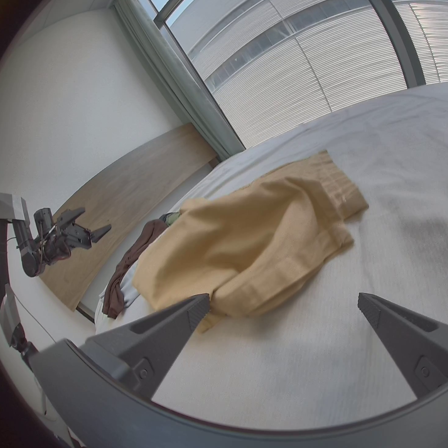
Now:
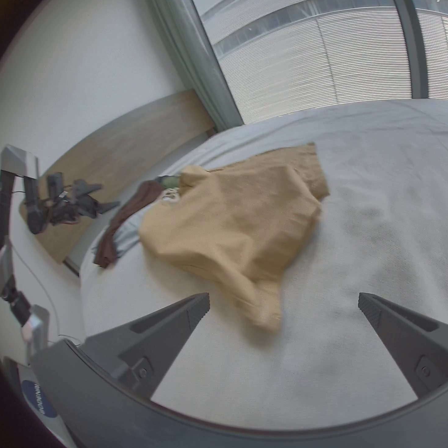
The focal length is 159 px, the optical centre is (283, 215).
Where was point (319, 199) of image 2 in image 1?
[358, 213]
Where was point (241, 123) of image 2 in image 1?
[243, 149]
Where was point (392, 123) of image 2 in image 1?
[403, 113]
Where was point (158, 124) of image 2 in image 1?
[160, 162]
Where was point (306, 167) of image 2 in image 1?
[326, 178]
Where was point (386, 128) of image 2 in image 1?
[401, 120]
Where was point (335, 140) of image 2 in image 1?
[349, 143]
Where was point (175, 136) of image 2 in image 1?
[178, 172]
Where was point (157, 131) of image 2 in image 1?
[159, 168]
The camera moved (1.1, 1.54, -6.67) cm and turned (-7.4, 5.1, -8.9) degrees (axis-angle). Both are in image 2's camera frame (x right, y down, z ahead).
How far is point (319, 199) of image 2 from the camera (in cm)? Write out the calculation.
Match in image 1: (358, 213)
Lens distortion: small
Corrected for the turn = (358, 213) rotated by (7.4, -5.1, 8.9) degrees = (343, 203)
Shift in x = 343 - 319 = 24 px
Pixels from centre = 343 - 283 = 60 px
Depth = (focal length × move right - pixels from centre × move ahead) / shift = (159 × 1.1 - 60 × (-6.67)) / 24 = (174.9 - (-400.2)) / 24 = 575.1 / 24 = 24.0 cm
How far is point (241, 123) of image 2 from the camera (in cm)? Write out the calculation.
Match in image 1: (243, 149)
Lens distortion: too large to triangulate
Depth by eye ≈ 121.3 cm
